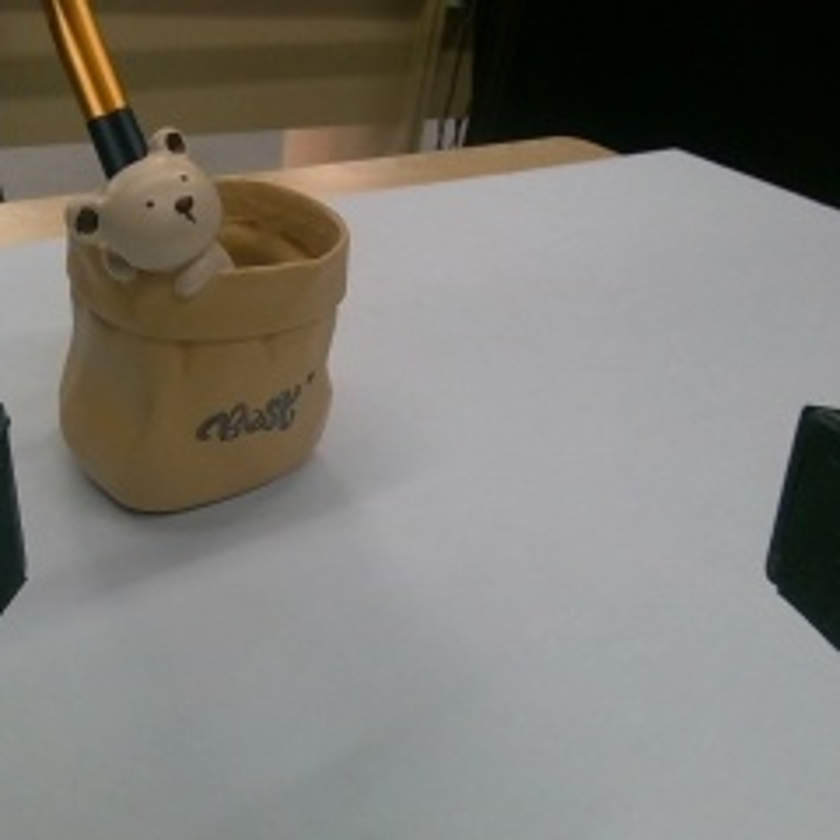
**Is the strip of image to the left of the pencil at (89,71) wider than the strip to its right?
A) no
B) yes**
A) no

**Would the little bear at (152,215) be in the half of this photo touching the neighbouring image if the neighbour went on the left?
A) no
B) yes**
B) yes

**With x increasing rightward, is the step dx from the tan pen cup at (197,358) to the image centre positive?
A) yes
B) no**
A) yes

